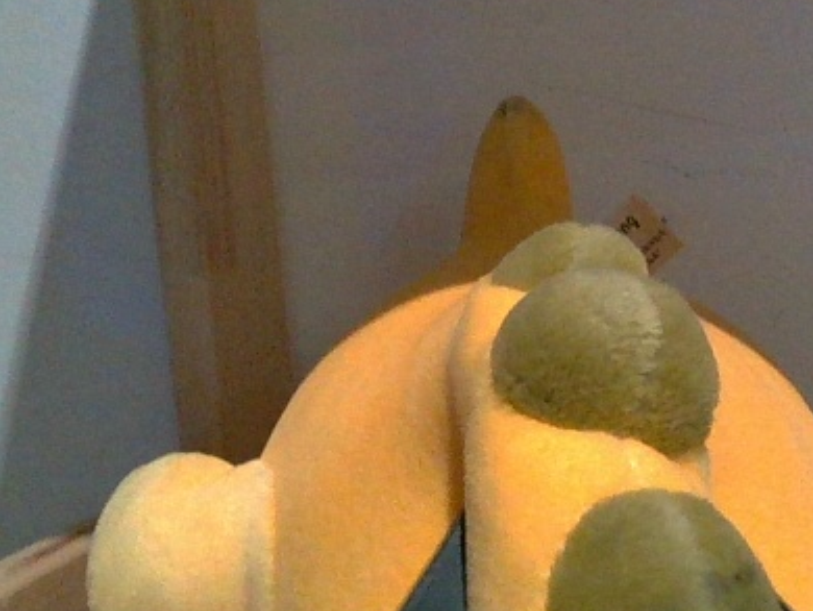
Query: What is the current distance between the fingertips and the plush animal?
(A) 0.4 inches
(B) 0.7 inches
(C) 1.3 inches
Result: C
